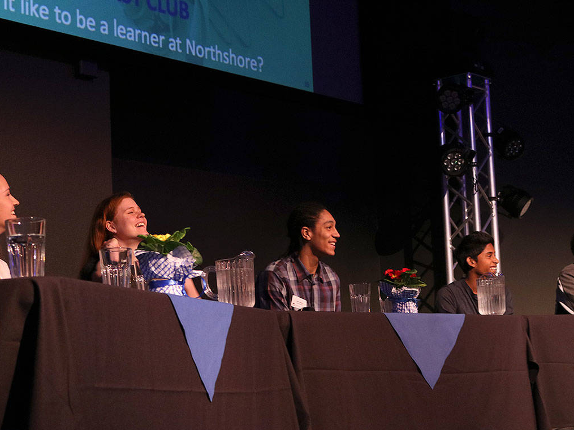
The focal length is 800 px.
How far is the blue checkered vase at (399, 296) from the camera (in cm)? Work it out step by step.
Opposite edges: (379, 291), (420, 291)
Real span ≈ 15.1 cm
Span in the image = 420 - 379 = 41 px
Distance = focal length * real span / span in the image = 800 * 15.1 / 41 = 294.6 cm
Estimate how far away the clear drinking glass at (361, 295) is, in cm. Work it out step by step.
Opposite edges: (359, 283), (359, 312)
Real span ≈ 10.9 cm
Span in the image = 312 - 283 = 29 px
Distance = focal length * real span / span in the image = 800 * 10.9 / 29 = 300.7 cm
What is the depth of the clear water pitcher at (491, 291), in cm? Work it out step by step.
Opposite edges: (491, 272), (491, 314)
Real span ≈ 16.0 cm
Span in the image = 314 - 272 = 42 px
Distance = focal length * real span / span in the image = 800 * 16.0 / 42 = 304.8 cm
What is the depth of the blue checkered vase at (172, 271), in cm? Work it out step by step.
Opposite edges: (141, 271), (202, 271)
Real span ≈ 15.5 cm
Span in the image = 202 - 141 = 61 px
Distance = focal length * real span / span in the image = 800 * 15.5 / 61 = 203.3 cm
